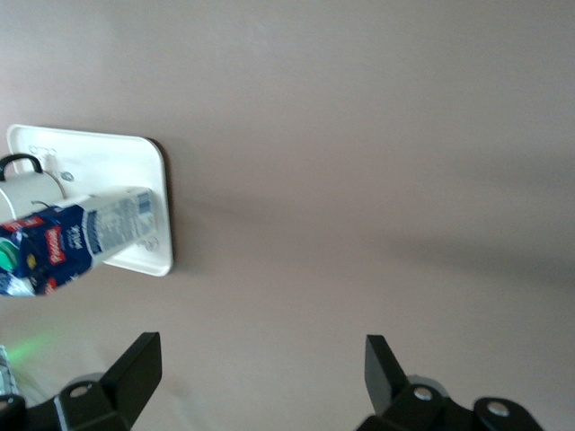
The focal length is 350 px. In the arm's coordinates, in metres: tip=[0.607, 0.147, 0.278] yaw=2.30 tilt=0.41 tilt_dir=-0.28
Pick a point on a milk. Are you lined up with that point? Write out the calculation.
Milk: pixel (81, 235)
Where the gripper would land: (358, 195)
Gap right in the picture ≈ -0.316 m
Gap up in the picture ≈ -0.046 m
Picture right, in the arm's axes = (cos(yaw), sin(yaw)) = (cos(2.30), sin(2.30)) = (-0.666, 0.746)
Picture up, in the arm's axes = (-sin(yaw), cos(yaw)) = (-0.746, -0.666)
Move = gap right × picture right + gap up × picture up = -0.316 × (-0.666, 0.746) + (-0.046) × (-0.746, -0.666) = (0.245, -0.205) m
Goal = tip + move = (0.607, 0.147) + (0.245, -0.205) = (0.852, -0.058) m
Length of the move = √(0.245² + (-0.205)²) = 0.319 m
Lined up (within 0.02 m)? 0.319 ≥ 0.02, so no
